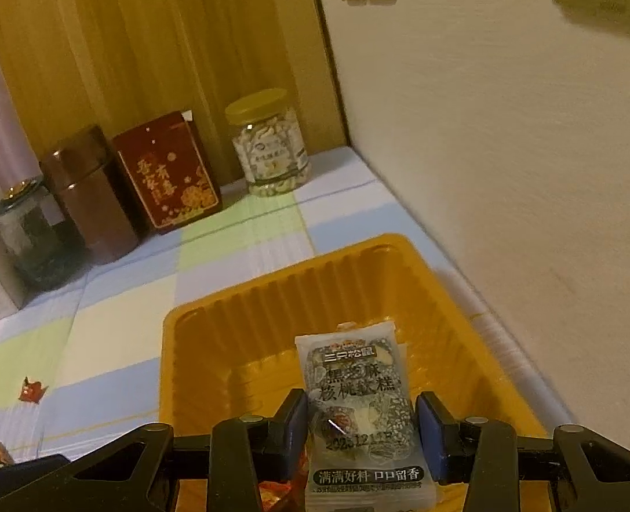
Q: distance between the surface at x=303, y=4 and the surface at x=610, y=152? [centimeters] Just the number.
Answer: 56.0
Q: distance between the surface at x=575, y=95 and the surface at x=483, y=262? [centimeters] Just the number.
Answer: 19.1
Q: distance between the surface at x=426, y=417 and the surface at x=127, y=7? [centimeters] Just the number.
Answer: 66.5
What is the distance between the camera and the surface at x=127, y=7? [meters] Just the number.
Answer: 0.524
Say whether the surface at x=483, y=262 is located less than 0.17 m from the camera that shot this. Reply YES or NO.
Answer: NO.
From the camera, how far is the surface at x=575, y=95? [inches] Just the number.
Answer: 6.6
